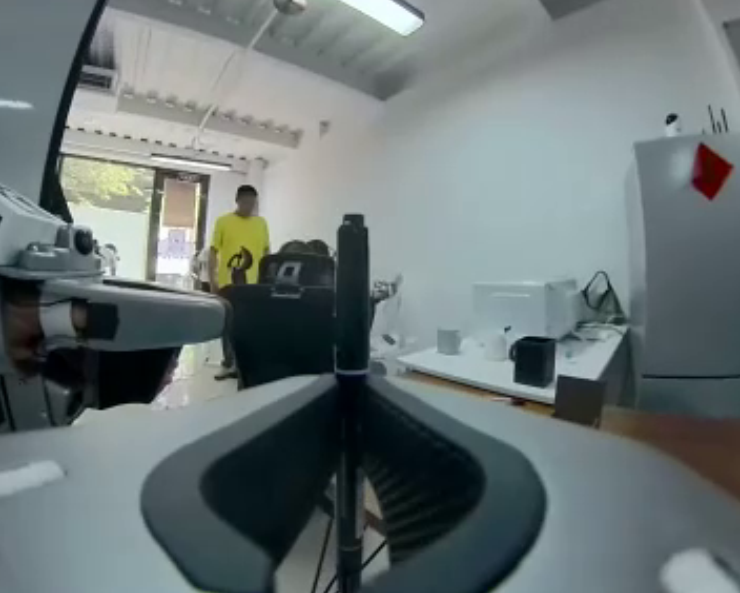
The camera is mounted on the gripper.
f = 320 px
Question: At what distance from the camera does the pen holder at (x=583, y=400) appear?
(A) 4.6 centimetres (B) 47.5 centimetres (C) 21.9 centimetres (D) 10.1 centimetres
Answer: B

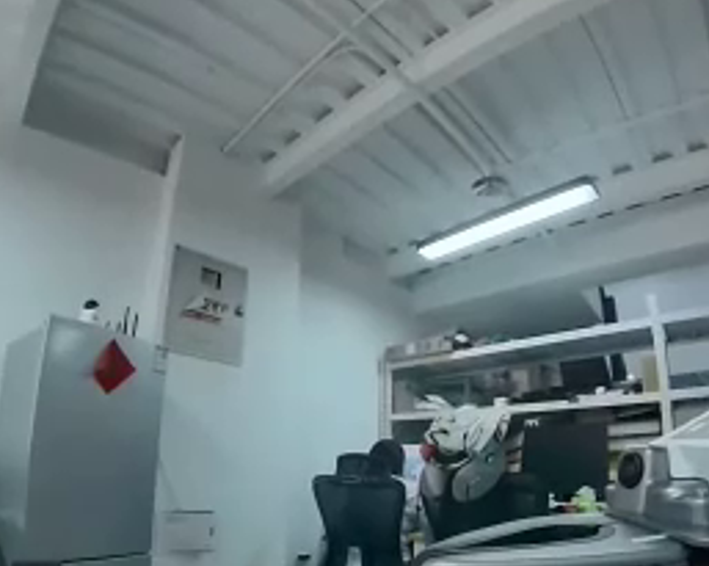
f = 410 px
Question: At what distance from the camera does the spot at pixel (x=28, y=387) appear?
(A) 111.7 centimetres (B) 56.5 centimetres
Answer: A

